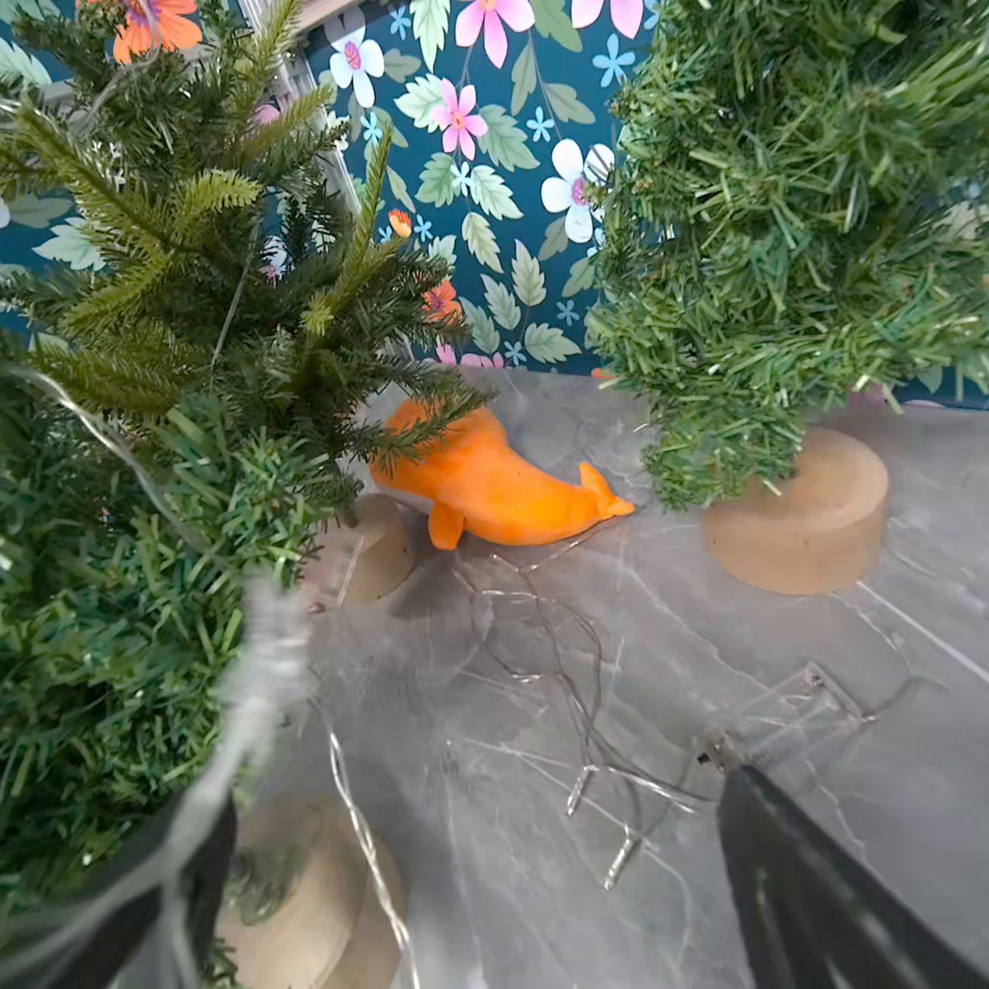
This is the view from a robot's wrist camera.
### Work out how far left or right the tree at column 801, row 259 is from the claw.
129 mm right

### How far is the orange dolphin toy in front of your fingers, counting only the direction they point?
319 mm

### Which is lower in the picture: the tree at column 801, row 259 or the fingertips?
the fingertips

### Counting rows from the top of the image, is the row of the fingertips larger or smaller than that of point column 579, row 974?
smaller

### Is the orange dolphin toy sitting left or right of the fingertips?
right

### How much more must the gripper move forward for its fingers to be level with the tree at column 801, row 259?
165 mm

